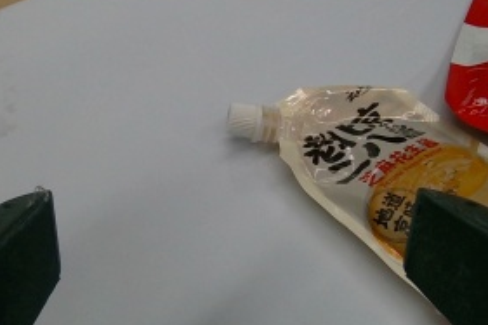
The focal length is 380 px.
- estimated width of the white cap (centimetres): 2
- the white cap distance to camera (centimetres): 20
